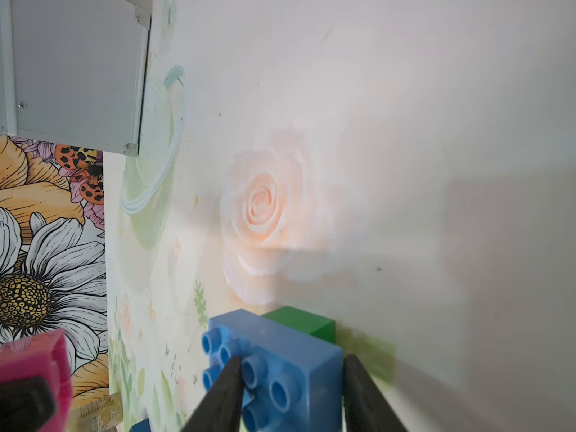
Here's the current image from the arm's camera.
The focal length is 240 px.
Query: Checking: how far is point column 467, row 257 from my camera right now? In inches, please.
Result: approximately 3.0in
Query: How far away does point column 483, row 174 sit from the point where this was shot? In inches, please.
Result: approximately 3.0in
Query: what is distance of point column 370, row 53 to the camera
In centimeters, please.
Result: approximately 10.3cm
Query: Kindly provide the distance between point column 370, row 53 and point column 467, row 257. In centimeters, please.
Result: approximately 8.4cm
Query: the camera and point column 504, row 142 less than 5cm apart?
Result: no
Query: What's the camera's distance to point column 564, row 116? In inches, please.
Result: approximately 2.5in
